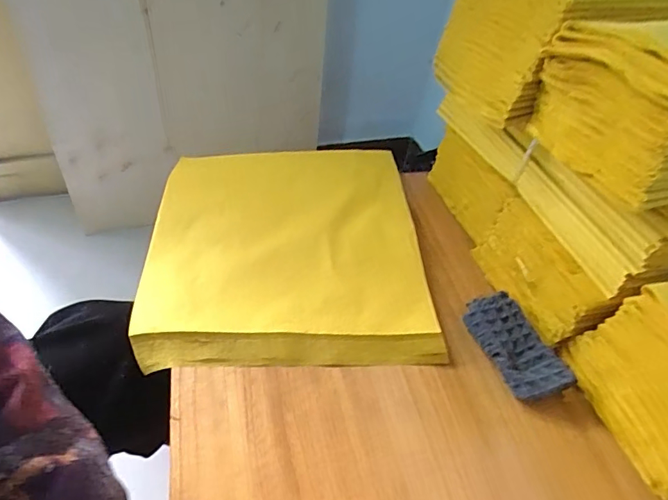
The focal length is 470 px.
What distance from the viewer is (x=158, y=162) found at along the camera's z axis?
1044mm

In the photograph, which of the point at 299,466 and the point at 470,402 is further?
the point at 470,402

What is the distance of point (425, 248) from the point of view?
562 millimetres

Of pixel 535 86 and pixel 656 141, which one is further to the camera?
pixel 535 86

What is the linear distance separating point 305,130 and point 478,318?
86.3 centimetres

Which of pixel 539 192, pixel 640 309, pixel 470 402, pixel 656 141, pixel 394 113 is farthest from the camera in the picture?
pixel 394 113

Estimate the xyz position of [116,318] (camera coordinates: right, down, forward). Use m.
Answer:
(-0.220, 0.070, 0.451)

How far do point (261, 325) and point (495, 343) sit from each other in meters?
0.220

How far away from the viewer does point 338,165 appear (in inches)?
25.24

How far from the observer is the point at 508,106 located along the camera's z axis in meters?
0.459

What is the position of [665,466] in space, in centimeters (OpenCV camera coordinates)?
(24.6, 16.4, 37.8)

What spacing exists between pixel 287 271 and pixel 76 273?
35.63 inches

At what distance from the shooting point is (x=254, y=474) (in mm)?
367

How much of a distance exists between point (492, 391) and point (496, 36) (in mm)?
329

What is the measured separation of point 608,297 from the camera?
0.426 meters

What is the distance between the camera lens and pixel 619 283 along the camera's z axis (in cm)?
41.8

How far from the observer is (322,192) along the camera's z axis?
0.597m

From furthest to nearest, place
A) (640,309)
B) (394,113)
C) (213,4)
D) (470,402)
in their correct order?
(394,113) > (213,4) > (470,402) > (640,309)

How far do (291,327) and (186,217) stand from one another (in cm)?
19.5

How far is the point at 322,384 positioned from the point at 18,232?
3.463ft

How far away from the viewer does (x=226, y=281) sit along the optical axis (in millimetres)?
477

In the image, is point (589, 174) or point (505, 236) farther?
point (505, 236)

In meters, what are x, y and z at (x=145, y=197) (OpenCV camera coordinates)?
(-0.457, -0.125, 1.097)
